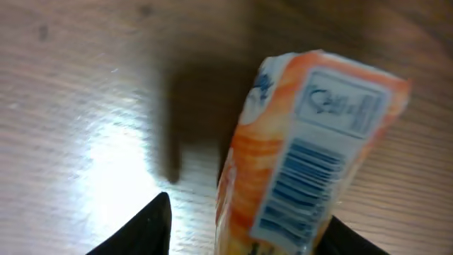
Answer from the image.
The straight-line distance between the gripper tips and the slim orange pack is 63 millimeters.
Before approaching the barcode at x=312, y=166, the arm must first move 21 millimeters right and 40 millimeters up.
